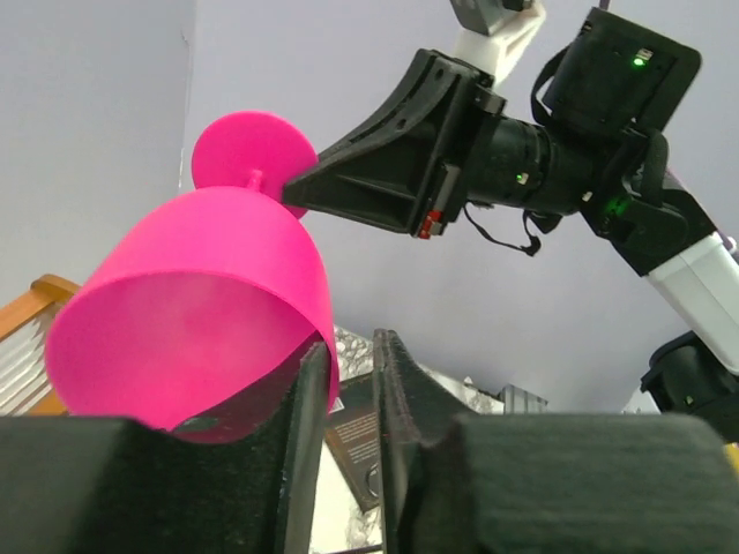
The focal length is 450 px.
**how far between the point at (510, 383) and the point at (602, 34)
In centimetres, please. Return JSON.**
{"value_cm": 77.0}

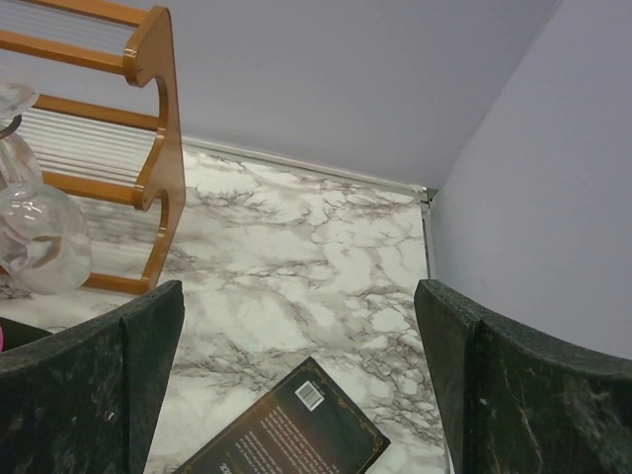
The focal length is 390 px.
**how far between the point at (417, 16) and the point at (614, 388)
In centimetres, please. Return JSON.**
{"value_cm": 59.3}

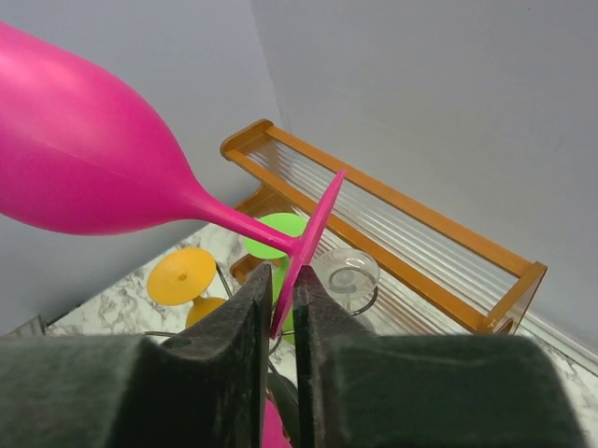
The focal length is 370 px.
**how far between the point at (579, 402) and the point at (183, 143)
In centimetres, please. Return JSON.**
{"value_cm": 87.6}

